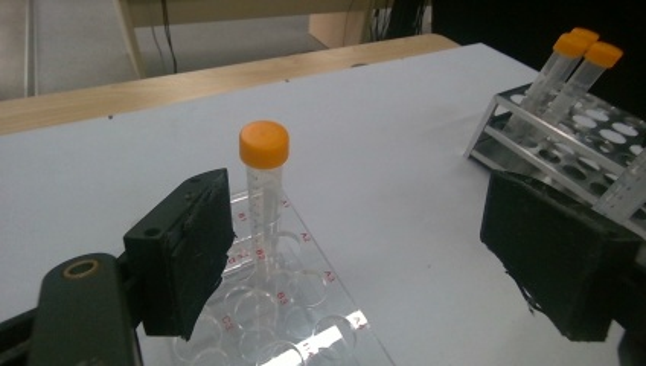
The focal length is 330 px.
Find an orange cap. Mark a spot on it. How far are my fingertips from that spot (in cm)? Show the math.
Where the fingertips would meet: at (352, 189), depth ~ 11.2 cm
Orange cap: at (262, 133), depth ~ 14.0 cm
Forward = object depth - fingertip depth = 14.0 - 11.2 = 2.8 cm
Right of the fingertips ~ -3.5 cm
Down from the fingertips ~ -2.3 cm
Total distance = sqrt(forward**2 + right**2 + down**2) = sqrt(2.8**2 + (-3.5)**2 + (-2.3)**2) = 5.0 cm
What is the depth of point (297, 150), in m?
0.324
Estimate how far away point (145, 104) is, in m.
0.383
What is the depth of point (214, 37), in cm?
209.1
